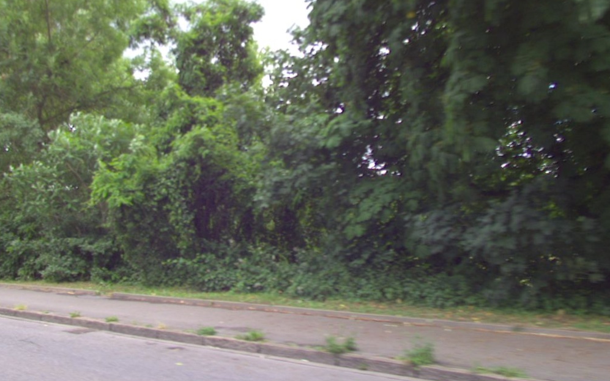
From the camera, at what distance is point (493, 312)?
9.67m

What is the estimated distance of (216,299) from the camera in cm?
1178

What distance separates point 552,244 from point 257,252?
711cm

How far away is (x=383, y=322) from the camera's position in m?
9.23

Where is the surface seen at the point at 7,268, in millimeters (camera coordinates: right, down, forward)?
(-9634, 2430, 18587)

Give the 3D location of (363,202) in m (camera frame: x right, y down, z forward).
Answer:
(1.08, 0.23, 11.93)

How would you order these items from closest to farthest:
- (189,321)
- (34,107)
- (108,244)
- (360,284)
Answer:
1. (189,321)
2. (360,284)
3. (108,244)
4. (34,107)

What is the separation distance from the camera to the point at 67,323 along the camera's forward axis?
34.0 ft

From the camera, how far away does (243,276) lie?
1327 cm

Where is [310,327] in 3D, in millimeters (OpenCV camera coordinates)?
(66, 1951, 8958)

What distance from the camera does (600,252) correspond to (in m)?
10.2

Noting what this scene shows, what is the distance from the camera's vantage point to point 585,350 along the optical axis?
7.24 m

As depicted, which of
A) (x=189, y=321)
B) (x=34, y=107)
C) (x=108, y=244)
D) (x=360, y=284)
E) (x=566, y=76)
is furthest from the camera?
(x=34, y=107)

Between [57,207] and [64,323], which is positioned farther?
[57,207]

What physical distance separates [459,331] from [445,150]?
293 centimetres

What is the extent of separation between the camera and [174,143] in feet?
54.9

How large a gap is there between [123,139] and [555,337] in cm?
1204

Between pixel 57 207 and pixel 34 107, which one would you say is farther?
pixel 34 107

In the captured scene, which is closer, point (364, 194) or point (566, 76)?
point (566, 76)

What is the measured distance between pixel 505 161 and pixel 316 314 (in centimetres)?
372

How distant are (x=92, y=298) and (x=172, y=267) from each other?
9.22 ft

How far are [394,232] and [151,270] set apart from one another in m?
6.19

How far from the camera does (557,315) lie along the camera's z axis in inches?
374
